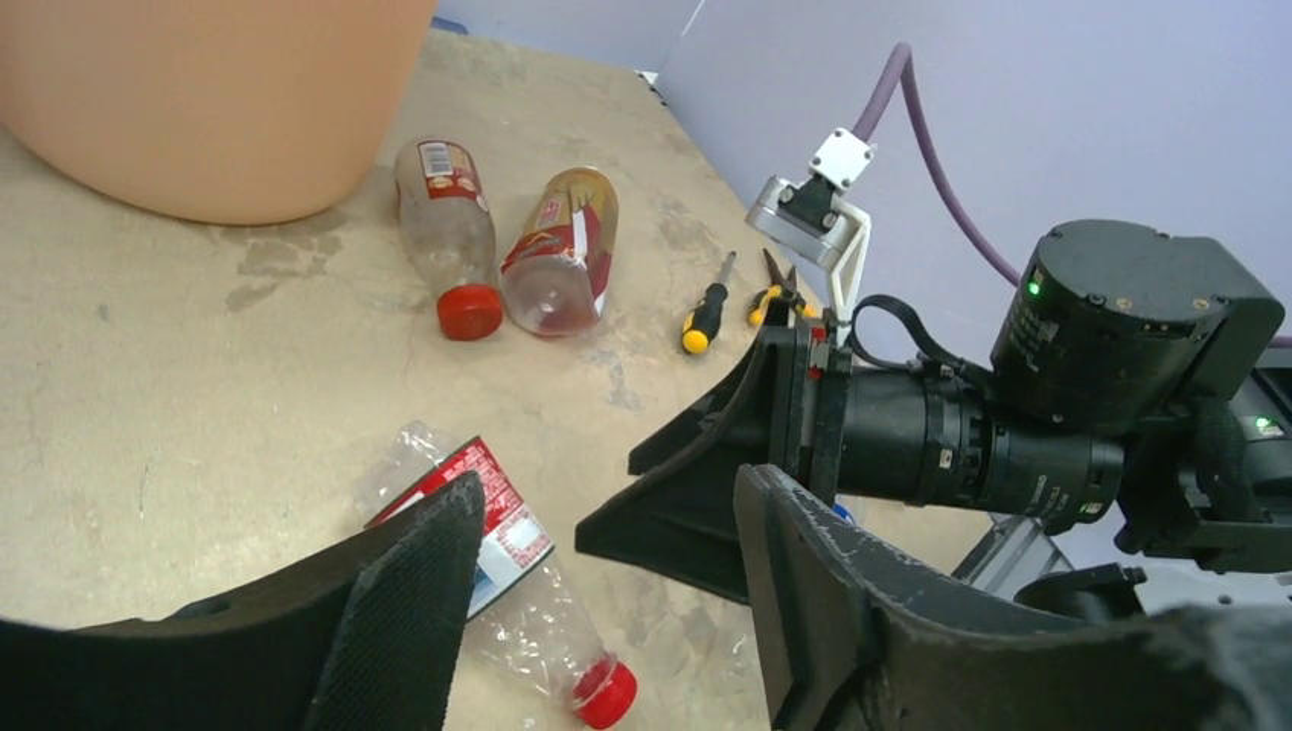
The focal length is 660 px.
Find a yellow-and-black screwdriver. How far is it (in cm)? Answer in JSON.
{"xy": [701, 323], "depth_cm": 54.8}
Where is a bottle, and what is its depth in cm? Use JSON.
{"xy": [445, 221], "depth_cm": 42.9}
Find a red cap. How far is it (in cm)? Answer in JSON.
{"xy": [468, 305], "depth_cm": 40.9}
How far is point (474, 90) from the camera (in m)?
0.63
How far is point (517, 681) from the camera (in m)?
0.32
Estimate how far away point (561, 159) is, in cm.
63.5
